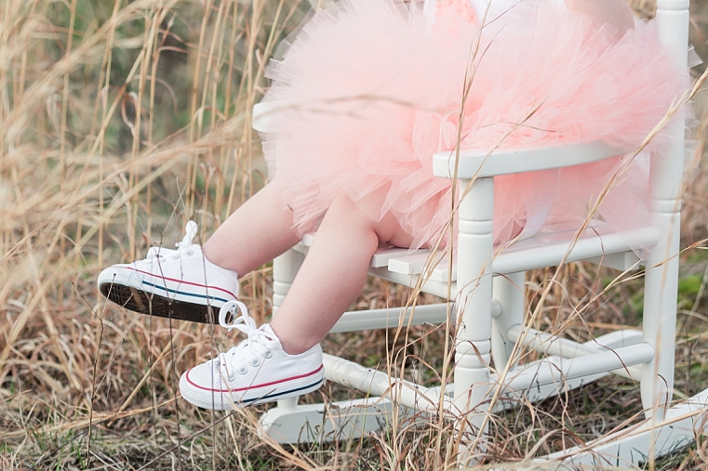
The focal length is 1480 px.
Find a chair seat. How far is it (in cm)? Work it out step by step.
Location: (513, 255)
Opposite edges: (303, 246), (658, 238)
Apparent size = sqrt((658 - 303)^2 + (246 - 238)^2) = 355 px
Physical size: about 30.8 cm
Distance = focal length * physical size / apparent size = 1480 * 30.8 / 355 = 128.4 cm
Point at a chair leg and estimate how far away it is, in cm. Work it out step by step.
Location: (663, 271)
Opposite edges: (658, 419), (683, 15)
Apparent size = sqrt((683 - 658)^2 + (419 - 15)^2) = 405 px
Physical size: about 36.9 cm
Distance = focal length * physical size / apparent size = 1480 * 36.9 / 405 = 134.8 cm
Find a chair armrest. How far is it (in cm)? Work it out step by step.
Location: (520, 160)
Opposite edges: (433, 167), (630, 150)
Apparent size = sqrt((630 - 433)^2 + (167 - 150)^2) = 198 px
Physical size: about 16.3 cm
Distance = focal length * physical size / apparent size = 1480 * 16.3 / 198 = 121.8 cm
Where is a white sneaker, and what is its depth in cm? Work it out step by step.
Location: (252, 368)
Opposite edges: (180, 379), (321, 359)
Apparent size = sqrt((321 - 180)^2 + (379 - 359)^2) = 142 px
Physical size: about 12.5 cm
Distance = focal length * physical size / apparent size = 1480 * 12.5 / 142 = 130.3 cm
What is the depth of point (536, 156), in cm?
122.6
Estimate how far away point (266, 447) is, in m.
1.422
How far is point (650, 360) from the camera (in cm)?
136.8
